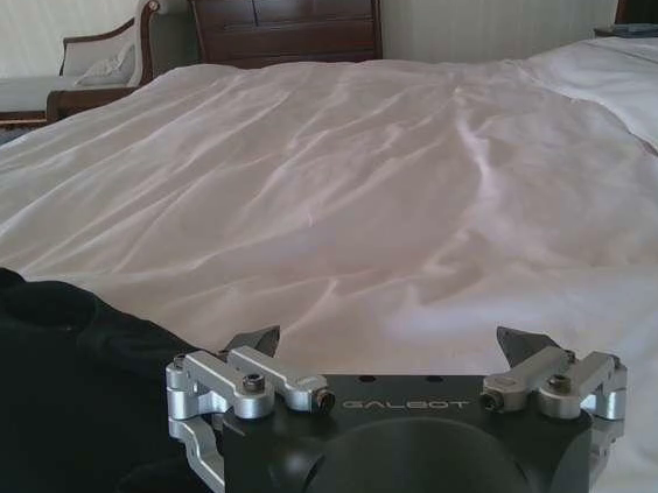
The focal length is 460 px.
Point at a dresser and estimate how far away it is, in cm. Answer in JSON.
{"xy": [252, 26], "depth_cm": 277.4}
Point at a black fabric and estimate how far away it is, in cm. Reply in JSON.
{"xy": [86, 442], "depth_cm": 23.5}
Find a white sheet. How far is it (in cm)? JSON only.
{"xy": [387, 210], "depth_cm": 49.7}
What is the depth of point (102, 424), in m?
0.241
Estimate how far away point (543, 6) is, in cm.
303.9
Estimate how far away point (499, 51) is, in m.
3.178
